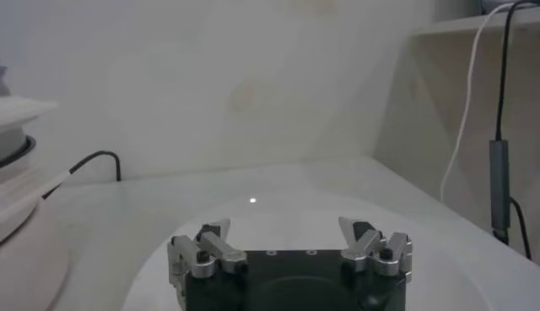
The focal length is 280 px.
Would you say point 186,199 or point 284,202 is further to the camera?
point 186,199

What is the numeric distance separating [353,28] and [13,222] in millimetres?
585

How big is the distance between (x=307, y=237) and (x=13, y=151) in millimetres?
311

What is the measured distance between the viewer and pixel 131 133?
0.529 metres

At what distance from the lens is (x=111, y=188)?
1.707 ft

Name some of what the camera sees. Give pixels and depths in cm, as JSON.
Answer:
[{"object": "bare plate", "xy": [295, 204], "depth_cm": 40.3}]

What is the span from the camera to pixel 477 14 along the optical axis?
1.920 feet

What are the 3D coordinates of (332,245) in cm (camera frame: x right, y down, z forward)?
(7.4, 10.4, 34.0)

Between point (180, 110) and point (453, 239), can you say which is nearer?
point (453, 239)

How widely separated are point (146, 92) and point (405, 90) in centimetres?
53.7

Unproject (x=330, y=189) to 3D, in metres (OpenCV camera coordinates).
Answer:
(0.101, 0.050, 0.483)

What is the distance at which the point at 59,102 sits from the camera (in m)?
0.493

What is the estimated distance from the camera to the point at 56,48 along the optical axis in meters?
0.473

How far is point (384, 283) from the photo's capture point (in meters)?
0.136

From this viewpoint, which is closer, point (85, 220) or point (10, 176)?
point (10, 176)

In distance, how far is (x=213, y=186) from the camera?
20.15 inches

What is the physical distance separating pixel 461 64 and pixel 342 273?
0.670m

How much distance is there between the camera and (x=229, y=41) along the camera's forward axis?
511 millimetres
